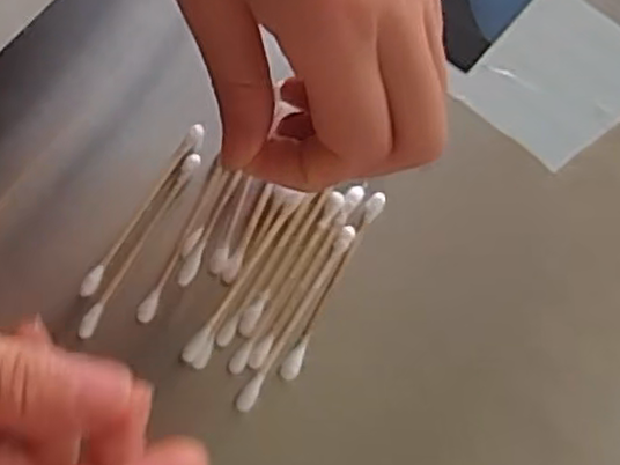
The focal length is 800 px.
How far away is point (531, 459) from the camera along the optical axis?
0.915 ft

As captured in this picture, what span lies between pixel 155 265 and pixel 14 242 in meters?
0.049

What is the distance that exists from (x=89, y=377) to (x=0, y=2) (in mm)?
672

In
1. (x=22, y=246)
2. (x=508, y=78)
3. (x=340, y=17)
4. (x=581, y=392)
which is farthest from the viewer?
(x=508, y=78)

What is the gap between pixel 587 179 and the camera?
31.0 cm

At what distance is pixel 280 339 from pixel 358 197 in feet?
0.188

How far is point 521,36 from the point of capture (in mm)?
323

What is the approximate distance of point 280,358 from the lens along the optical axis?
0.268 meters

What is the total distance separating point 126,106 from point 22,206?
0.052 m

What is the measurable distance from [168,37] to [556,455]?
191 millimetres

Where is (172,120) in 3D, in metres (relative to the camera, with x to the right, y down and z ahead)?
(-0.049, -0.040, 0.279)

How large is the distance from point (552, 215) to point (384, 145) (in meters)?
0.092

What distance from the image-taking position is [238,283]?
27.0 cm

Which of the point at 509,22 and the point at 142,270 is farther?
the point at 509,22

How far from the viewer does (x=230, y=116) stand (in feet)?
0.813

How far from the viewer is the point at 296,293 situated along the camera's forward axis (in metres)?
0.275

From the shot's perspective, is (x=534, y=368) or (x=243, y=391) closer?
(x=243, y=391)

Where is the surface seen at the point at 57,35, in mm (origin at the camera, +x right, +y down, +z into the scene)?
(-94, -74, 283)

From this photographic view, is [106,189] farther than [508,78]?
No

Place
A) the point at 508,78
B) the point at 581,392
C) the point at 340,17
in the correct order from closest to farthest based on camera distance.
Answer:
the point at 340,17
the point at 581,392
the point at 508,78

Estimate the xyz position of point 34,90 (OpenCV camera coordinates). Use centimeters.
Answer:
(-10.0, -5.1, 27.4)

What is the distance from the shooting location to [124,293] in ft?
0.857

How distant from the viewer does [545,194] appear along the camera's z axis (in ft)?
0.999
